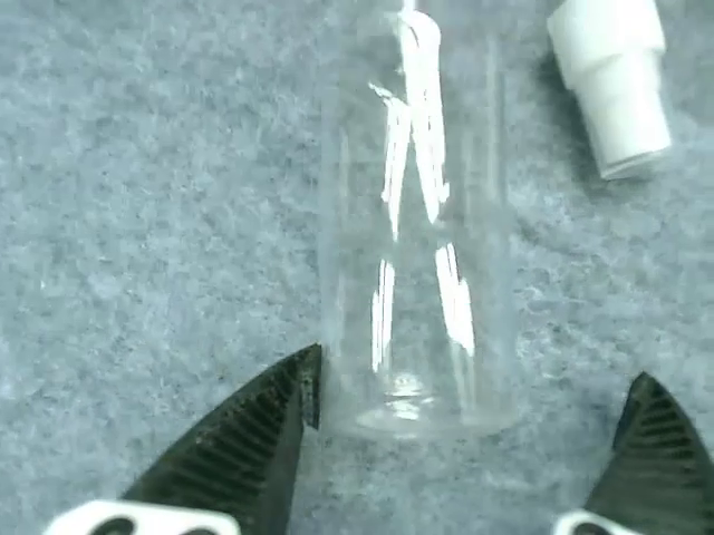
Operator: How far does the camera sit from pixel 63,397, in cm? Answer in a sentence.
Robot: Pixel 63,397 sits 14.4 cm from the camera.
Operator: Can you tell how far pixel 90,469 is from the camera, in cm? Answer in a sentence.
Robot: The estimated depth of pixel 90,469 from the camera is 14.0 cm.
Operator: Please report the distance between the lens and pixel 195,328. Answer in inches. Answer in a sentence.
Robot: The depth of pixel 195,328 is 5.5 in.
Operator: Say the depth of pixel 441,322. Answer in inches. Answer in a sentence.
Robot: From where the picture was taken, pixel 441,322 is about 5.0 in away.
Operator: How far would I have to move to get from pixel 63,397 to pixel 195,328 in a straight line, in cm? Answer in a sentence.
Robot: The distance from pixel 63,397 to pixel 195,328 is 4.4 cm.
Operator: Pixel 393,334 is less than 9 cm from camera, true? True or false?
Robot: False.
